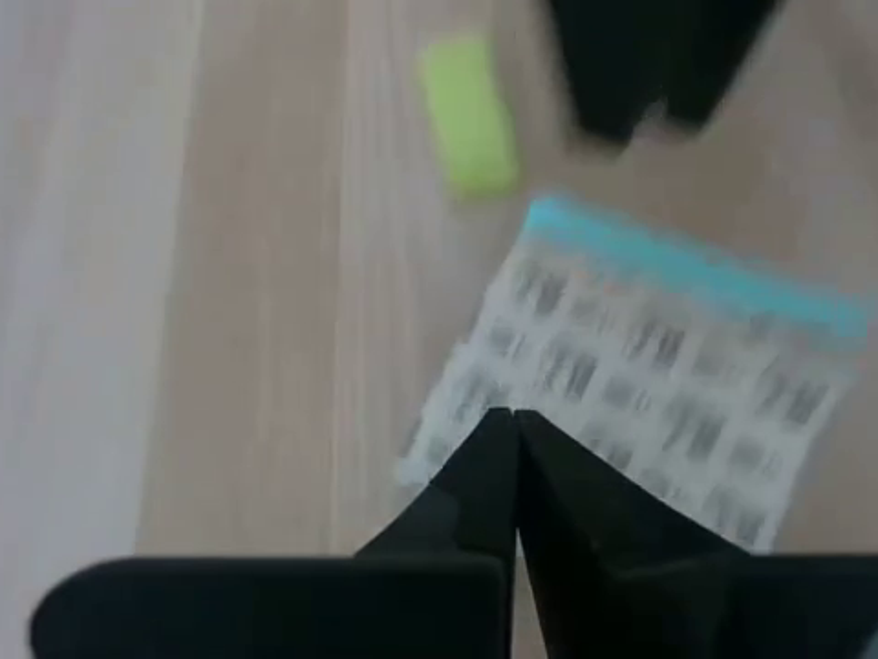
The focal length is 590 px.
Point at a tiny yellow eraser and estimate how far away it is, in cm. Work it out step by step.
Position in the image: (467, 114)
Edges: (430, 127), (506, 107)
Size in pixels = sqrt((506 - 430)^2 + (127 - 107)^2) = 79 px
Actual size ≈ 2.3 cm
Distance from the camera = focal length * actual size / size in pixels = 590 * 2.3 / 79 = 17.2 cm
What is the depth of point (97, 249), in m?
0.170
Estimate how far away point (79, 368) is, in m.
0.158
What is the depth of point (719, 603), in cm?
3.7
